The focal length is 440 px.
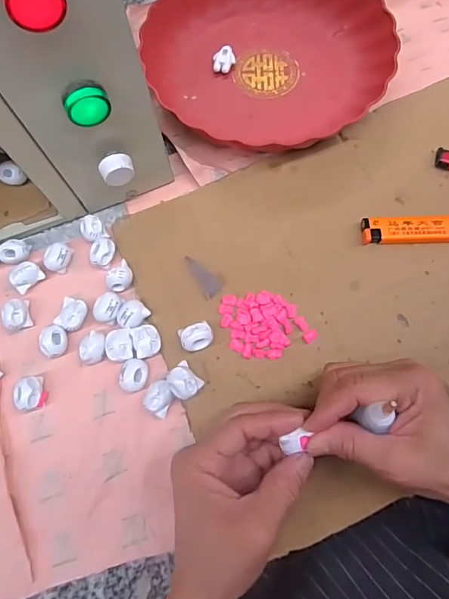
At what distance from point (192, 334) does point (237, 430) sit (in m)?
0.082

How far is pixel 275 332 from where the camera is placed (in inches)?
14.07

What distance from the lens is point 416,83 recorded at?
419 mm

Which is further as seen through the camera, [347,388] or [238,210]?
[238,210]

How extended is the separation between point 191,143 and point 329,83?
6.14 inches

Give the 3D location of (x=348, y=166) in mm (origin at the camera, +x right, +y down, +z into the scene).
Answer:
(118, -128, 400)

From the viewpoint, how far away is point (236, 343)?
1.176 ft

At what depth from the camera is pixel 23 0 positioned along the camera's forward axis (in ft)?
0.606

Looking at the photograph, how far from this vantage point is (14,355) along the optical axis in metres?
0.373

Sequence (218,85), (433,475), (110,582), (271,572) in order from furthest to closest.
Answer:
(218,85)
(271,572)
(110,582)
(433,475)

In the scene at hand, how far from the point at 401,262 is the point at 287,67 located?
0.239 meters

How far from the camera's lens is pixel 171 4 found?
0.427 metres

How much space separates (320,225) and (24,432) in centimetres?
29.6

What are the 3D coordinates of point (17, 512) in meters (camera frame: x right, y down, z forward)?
(-0.150, 0.151, 0.341)

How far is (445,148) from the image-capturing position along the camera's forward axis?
1.298ft

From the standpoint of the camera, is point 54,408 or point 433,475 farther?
point 54,408

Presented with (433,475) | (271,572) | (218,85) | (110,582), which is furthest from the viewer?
(218,85)

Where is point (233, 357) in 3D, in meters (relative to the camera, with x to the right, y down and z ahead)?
(0.007, 0.044, 0.357)

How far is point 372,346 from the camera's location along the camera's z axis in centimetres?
36.1

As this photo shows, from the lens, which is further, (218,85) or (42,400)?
(218,85)

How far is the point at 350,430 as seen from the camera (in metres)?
0.289

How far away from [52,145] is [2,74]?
0.068 meters

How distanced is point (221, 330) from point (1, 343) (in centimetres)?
18.5
